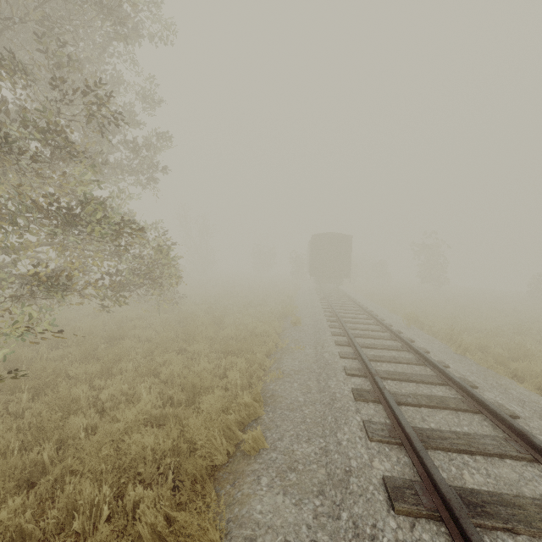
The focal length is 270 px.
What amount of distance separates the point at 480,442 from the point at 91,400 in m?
6.20

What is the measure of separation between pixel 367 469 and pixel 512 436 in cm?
228

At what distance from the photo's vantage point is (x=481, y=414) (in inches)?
171

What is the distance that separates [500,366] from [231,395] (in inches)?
273

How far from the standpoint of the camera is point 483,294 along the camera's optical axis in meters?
29.0

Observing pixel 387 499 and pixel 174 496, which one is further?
pixel 174 496

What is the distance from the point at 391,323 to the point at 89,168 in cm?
1112

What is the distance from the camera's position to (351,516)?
255cm

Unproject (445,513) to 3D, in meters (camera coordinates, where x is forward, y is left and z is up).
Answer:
(2.46, -1.59, -2.20)

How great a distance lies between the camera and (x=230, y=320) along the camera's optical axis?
1153cm

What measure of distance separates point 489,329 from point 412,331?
506 cm

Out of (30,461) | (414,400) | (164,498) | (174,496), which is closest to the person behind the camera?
(164,498)

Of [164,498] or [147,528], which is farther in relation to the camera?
[164,498]

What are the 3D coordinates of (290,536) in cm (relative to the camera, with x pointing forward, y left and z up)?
(242, -18, -237)

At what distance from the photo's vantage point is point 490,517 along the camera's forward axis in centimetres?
248

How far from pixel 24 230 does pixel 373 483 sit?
5875 millimetres

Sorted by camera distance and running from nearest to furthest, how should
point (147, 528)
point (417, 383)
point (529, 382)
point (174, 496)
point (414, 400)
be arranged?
point (147, 528), point (174, 496), point (414, 400), point (417, 383), point (529, 382)

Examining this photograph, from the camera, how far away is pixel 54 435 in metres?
3.78

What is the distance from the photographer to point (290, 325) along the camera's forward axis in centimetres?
1077

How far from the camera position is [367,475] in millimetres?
2973

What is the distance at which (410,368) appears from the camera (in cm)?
617

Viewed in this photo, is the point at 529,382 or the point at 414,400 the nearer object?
the point at 414,400
